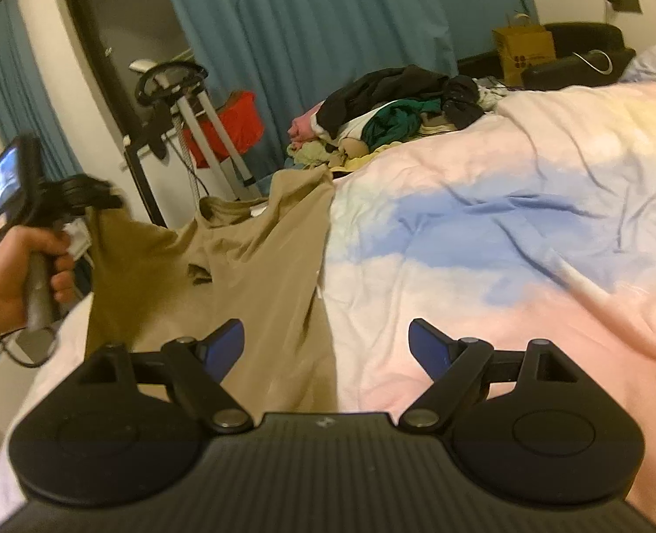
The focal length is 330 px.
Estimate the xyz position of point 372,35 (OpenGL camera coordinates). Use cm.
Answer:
(19.3, 99.5, -115.2)

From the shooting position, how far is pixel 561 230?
248mm

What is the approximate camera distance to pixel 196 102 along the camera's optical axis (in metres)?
0.972

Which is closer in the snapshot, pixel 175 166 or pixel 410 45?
pixel 410 45

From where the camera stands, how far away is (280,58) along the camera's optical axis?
119.1 centimetres

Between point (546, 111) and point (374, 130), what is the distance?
2.159 ft

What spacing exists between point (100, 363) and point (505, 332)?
22.9 cm

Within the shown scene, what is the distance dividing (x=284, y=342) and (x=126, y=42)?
1900 millimetres

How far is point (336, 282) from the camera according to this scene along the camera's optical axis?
0.322 meters

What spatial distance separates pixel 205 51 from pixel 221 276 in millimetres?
1270

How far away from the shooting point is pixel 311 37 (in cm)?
114.7

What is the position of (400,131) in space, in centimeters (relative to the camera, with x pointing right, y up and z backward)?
(23.6, 43.5, -97.7)

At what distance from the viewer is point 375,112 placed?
3.141 ft

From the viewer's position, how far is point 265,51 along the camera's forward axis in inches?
46.76

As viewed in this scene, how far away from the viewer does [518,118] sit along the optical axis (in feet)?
1.315

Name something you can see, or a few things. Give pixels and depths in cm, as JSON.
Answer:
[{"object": "duvet", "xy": [497, 220], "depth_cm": 29.4}, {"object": "tan shirt", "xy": [251, 255], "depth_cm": 39.9}]

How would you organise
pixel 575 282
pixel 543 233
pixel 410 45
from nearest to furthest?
pixel 575 282 < pixel 543 233 < pixel 410 45

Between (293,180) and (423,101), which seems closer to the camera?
(293,180)
